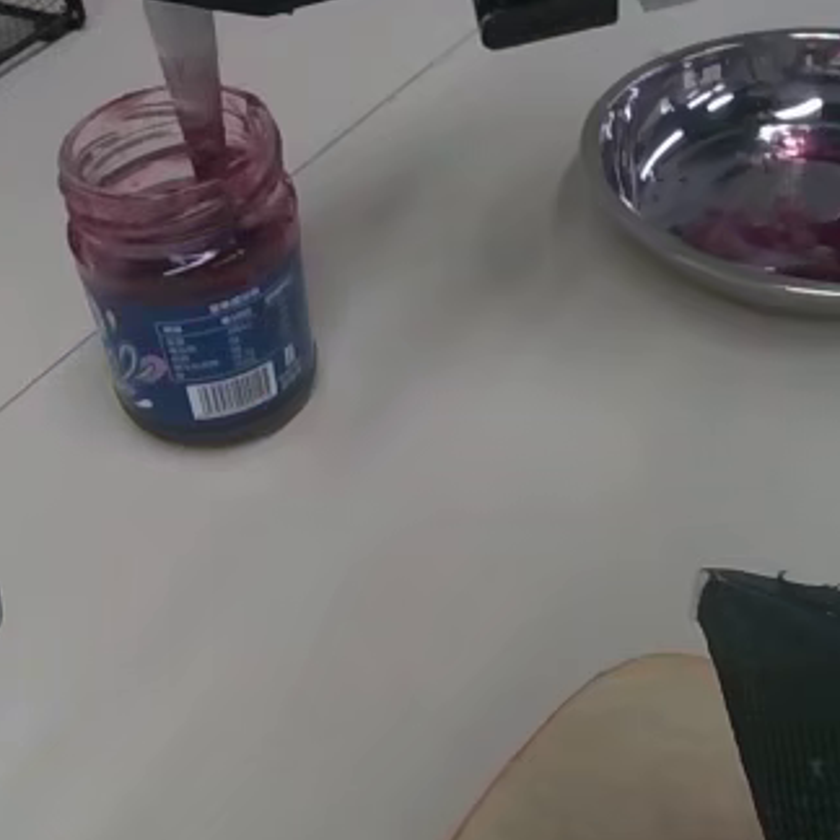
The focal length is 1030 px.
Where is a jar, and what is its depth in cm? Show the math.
Position in the image: (190, 260)
Endpoints: (161, 90), (219, 440)
Apparent size = √((219 - 161)² + (440 - 90)²) = 355 px
Real size ≈ 9.0 cm
Depth = focal length · real size / apparent size = 1030 · 9.0 / 355 = 26.1 cm
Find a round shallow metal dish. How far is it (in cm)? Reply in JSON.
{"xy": [833, 175], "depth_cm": 31.7}
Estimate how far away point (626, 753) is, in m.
0.20
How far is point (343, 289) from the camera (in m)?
0.32
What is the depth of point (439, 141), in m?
0.36
